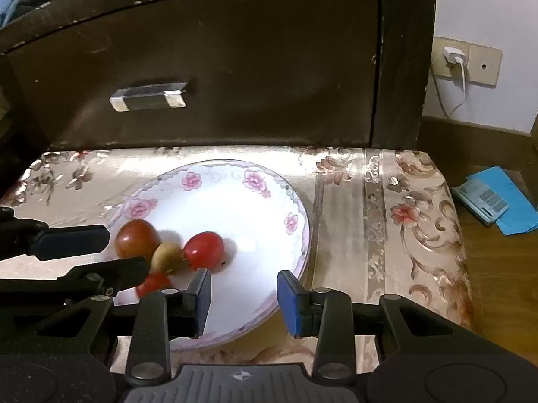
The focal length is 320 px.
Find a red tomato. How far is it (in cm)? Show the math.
Pixel: (202, 250)
Edges: (183, 251), (223, 249)
Size in the image = sqrt((223 - 183)^2 + (251 - 249)^2) = 40 px
True size ≈ 3.1 cm
Distance from the camera = focal length * true size / size in the image = 320 * 3.1 / 40 = 24.8 cm
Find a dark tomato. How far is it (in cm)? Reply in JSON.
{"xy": [137, 238], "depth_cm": 24.3}
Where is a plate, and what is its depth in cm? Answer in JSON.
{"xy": [238, 200], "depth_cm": 28.9}
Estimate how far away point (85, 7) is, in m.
0.250
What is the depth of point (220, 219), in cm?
28.4
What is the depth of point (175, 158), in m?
0.351
